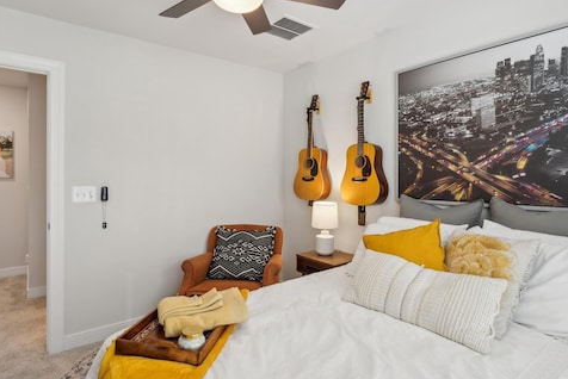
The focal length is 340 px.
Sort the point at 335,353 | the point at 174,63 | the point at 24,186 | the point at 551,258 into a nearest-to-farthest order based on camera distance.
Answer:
1. the point at 335,353
2. the point at 551,258
3. the point at 174,63
4. the point at 24,186

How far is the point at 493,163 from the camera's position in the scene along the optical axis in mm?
2102

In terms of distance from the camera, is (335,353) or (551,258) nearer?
(335,353)

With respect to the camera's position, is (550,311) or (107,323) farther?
(107,323)

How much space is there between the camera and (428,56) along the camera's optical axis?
2.44 m

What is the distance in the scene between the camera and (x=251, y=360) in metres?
1.19

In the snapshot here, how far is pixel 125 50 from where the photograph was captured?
2.77 m

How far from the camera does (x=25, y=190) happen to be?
4.39 meters

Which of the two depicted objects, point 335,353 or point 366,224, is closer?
point 335,353

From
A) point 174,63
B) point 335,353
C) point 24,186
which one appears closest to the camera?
point 335,353

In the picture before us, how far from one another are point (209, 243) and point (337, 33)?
217cm

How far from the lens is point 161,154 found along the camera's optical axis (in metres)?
3.00

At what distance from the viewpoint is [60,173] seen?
8.34 ft

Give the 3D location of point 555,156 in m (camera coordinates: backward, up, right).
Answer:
(-1.85, 0.18, 1.46)

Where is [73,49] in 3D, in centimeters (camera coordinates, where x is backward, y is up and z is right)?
(-256, 107, -160)

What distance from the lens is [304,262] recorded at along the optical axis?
2971 millimetres

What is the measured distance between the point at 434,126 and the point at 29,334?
355 cm

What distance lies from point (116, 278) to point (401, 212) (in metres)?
2.32

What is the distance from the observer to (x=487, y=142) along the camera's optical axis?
6.99ft

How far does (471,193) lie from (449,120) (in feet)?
1.68

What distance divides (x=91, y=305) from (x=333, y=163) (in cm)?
235

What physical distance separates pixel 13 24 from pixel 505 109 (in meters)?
3.30

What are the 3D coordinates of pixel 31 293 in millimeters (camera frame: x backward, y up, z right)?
(-3634, -1093, -2655)
